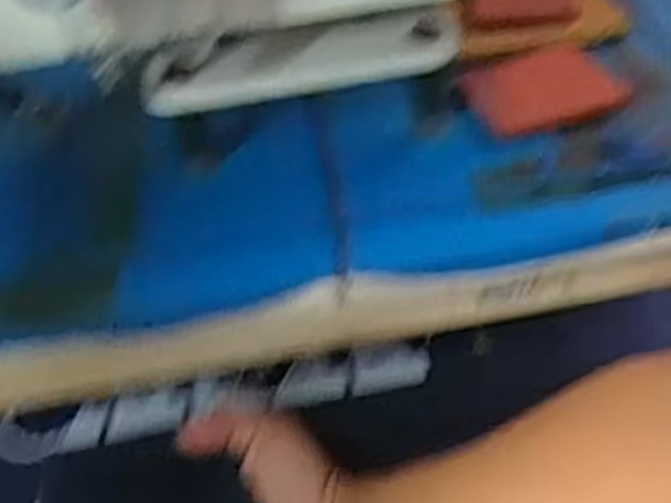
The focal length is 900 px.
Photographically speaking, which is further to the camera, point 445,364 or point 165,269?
point 445,364

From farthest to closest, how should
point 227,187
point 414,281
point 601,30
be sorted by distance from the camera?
1. point 601,30
2. point 227,187
3. point 414,281

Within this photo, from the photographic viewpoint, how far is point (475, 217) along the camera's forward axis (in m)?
0.511

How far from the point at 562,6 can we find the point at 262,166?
25.5 cm

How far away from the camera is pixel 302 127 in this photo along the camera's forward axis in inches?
21.90

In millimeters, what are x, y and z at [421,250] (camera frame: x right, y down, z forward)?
(47, -1, 493)

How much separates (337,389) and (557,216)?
186 millimetres

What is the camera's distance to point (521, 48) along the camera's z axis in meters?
0.632

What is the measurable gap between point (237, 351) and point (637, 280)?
0.758 ft

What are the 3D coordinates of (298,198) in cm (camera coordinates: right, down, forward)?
(-2.2, -3.2, 53.4)

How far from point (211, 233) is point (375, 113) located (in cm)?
12.4

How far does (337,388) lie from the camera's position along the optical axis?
1.940 ft

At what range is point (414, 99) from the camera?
0.543 meters

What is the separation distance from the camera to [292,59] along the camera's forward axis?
520 mm

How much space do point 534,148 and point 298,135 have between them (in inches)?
5.73

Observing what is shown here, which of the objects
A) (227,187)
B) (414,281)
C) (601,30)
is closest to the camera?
(414,281)

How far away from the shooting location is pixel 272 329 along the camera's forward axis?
0.489 meters

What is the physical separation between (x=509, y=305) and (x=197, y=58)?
0.228 m

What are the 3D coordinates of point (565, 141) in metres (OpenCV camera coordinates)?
(0.142, -0.068, 0.545)

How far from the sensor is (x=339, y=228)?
20.12 inches

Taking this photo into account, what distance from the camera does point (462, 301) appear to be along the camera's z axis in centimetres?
50.1

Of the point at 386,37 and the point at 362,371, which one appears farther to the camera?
the point at 362,371
